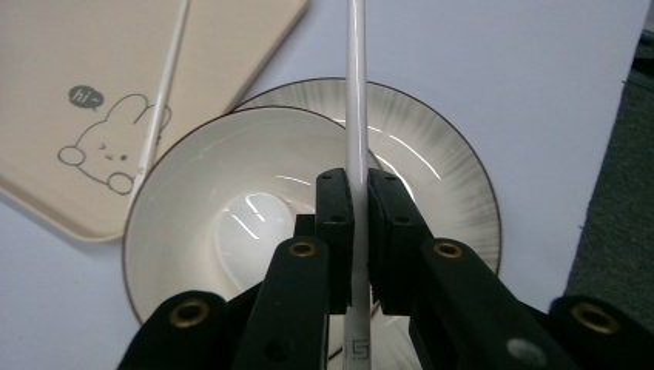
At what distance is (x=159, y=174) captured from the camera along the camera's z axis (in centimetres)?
15.2

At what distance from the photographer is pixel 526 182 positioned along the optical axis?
0.216 metres

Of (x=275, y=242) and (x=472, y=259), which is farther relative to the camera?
(x=275, y=242)

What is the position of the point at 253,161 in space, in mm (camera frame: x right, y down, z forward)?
(-39, -13, 181)

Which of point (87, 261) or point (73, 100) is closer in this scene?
point (87, 261)

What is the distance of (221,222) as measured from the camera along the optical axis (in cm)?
20.2

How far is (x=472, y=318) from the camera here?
50 mm

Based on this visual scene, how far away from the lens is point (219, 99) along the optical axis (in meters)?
0.249

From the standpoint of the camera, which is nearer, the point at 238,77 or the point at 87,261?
the point at 87,261

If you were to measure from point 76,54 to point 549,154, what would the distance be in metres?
0.370

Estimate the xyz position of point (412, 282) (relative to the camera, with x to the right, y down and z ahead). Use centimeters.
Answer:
(1.9, 2.1, 7.3)

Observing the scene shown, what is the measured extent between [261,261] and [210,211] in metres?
0.042

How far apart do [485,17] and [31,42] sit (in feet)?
1.243

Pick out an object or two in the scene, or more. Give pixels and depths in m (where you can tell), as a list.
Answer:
- white bowl (192, 202)
- grey-streaked plate (449, 162): 0.198 m
- beige rabbit tray (79, 47): 0.277 m
- long white chopstick (355, 93)

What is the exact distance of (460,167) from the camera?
19.4 cm

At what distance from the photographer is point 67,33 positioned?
0.932 feet

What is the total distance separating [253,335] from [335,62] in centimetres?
24.3

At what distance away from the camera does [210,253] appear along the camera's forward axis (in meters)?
0.194
